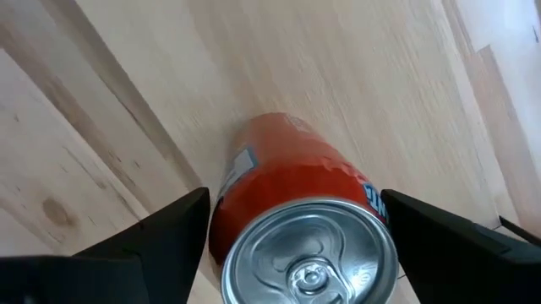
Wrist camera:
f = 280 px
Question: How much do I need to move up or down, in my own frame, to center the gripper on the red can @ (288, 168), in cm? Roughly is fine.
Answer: up by 2 cm

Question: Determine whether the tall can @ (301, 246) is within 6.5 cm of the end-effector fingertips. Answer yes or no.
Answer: yes

